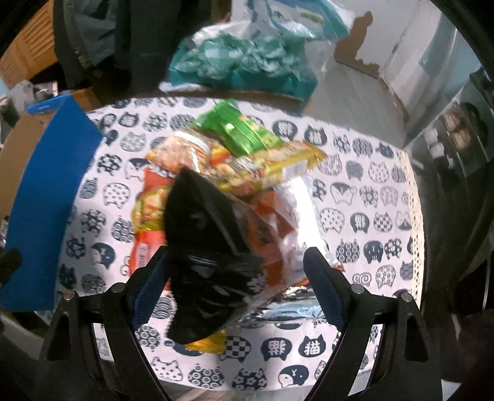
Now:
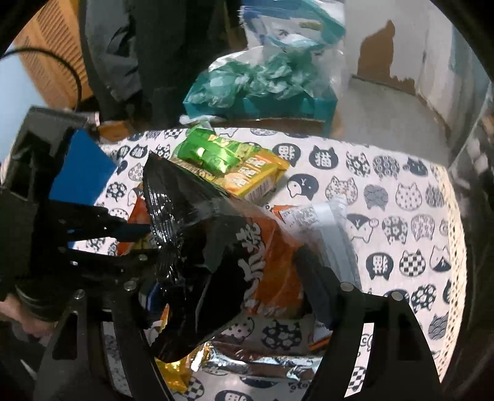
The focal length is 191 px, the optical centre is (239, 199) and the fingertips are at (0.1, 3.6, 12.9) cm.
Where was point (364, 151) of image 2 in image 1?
[346, 134]
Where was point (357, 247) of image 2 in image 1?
[342, 208]
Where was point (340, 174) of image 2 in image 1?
[328, 150]
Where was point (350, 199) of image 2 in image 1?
[336, 170]
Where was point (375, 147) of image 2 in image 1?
[353, 131]
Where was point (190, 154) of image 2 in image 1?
[216, 126]
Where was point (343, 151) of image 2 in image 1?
[331, 132]
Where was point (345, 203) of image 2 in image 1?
[331, 174]
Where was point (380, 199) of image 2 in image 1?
[357, 172]
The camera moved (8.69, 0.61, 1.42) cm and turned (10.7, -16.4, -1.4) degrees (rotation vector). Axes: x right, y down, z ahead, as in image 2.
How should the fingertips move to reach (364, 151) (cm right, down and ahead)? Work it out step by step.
In image 1: (346, 134)
Lens distortion: significant, but it mostly cancels in the depth
With the camera's turn undone = (346, 134) rotated by (-10.7, 16.4, 1.4) degrees = (427, 165)
Parallax in x = 427 - 364 = 63 px
Pixels from centre = 427 - 239 = 188 px
Depth = (focal length · move right - pixels from centre · move ahead) / parallax = (191 · 8.69 - 188 · 1.42) / 63 = (1659.79 - 266.96) / 63 = 1392.83 / 63 = 22.1 cm
Right of the camera ≈ 17.7 cm
Down from the camera ≈ -6.8 cm
From the fingertips = (right, down, depth) - fingertips = (17.7, -6.8, 22.1) - (0.1, 3.6, 12.9) = (17.6, -10.4, 9.2) cm
Between the fingers? no
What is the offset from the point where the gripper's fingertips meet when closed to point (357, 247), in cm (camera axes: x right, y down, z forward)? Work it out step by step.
In image 1: (342, 208)
Lens distortion: significant, but it mostly cancels in the depth
With the camera's turn undone = (342, 208) rotated by (-10.7, 16.4, 1.4) degrees = (433, 256)
Parallax in x = 433 - 357 = 76 px
Pixels from centre = 433 - 239 = 194 px
Depth = (focal length · move right - pixels from centre · move ahead) / parallax = (191 · 8.69 - 194 · 1.42) / 76 = (1659.79 - 275.48) / 76 = 1384.31 / 76 = 18.2 cm
Right of the camera ≈ 13.4 cm
Down from the camera ≈ 5.4 cm
From the fingertips = (right, down, depth) - fingertips = (13.4, 5.4, 18.2) - (0.1, 3.6, 12.9) = (13.3, 1.8, 5.3) cm
Between the fingers? no
